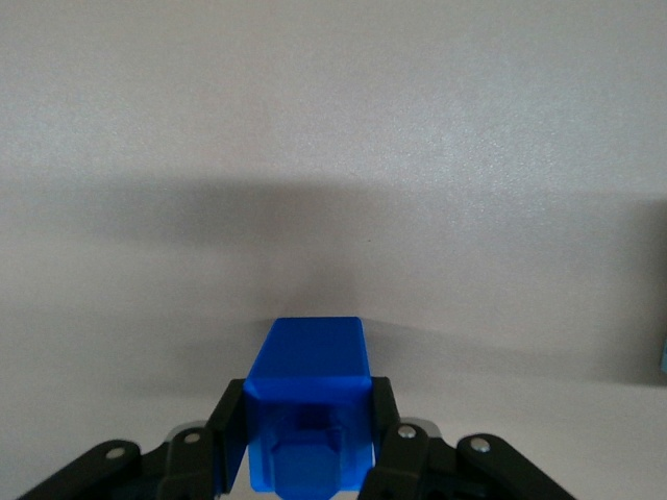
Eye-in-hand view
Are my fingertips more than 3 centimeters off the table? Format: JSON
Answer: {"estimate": true}
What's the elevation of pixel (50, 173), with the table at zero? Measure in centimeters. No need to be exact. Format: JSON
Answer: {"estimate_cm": 0}
